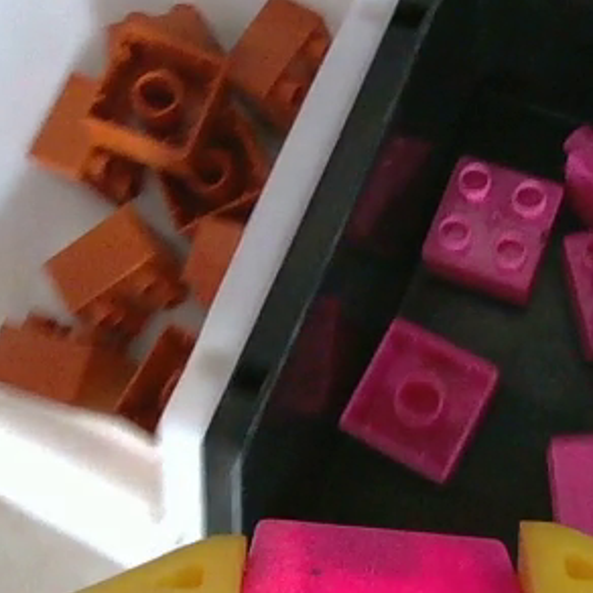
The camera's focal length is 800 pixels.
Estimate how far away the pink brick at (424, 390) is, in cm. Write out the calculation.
Real size ≈ 3.3 cm
Edges: (390, 455), (450, 344)
Size in pixels = √((450 - 390)² + (455 - 344)²) = 126 px
Distance from the camera = focal length × real size / size in pixels = 800 × 3.3 / 126 = 21.0 cm
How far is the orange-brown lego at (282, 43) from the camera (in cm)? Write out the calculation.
Real size ≈ 3.3 cm
Edges: (254, 101), (301, 7)
Size in pixels = √((301 - 254)² + (101 - 7)²) = 105 px
Distance from the camera = focal length × real size / size in pixels = 800 × 3.3 / 105 = 25.1 cm
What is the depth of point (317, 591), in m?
0.08
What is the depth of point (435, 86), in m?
0.20
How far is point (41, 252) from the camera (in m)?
0.27
